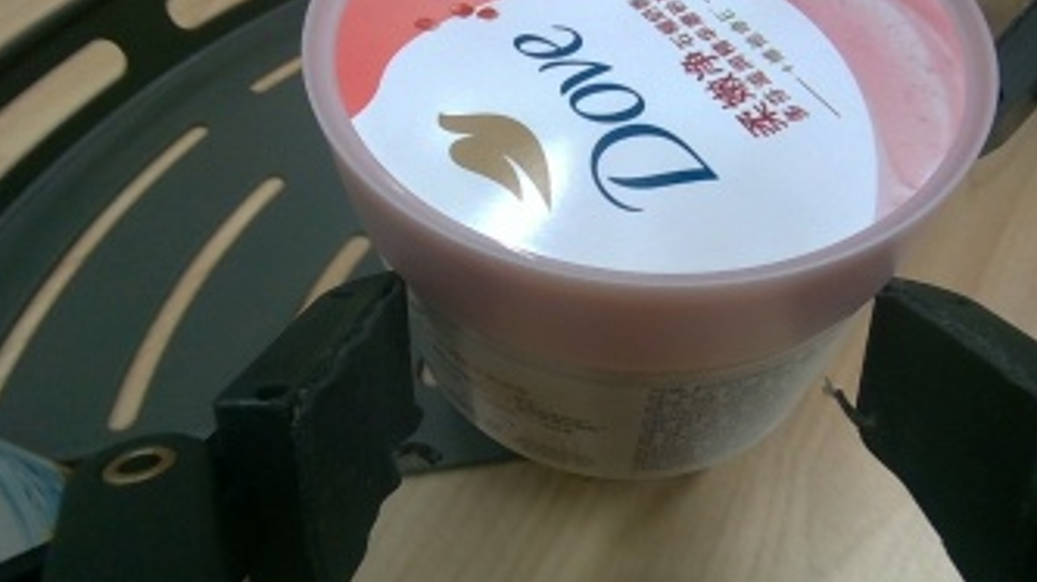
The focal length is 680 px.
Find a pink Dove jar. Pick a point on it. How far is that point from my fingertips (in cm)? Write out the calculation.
Where the fingertips would meet: pixel (637, 334), depth ≈ 11.2 cm
Pink Dove jar: pixel (655, 113), depth ≈ 7.9 cm
Forward = object depth - fingertip depth = 7.9 - 11.2 = -3.3 cm
Right of the fingertips ≈ -0.1 cm
Down from the fingertips ≈ -2.8 cm
Distance = √(forward² + right² + down²) = √((-3.3)² + (-0.1)² + (-2.8)²) = 4.3 cm
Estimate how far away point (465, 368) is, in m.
0.098
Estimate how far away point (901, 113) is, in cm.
7.8
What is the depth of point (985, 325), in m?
0.076
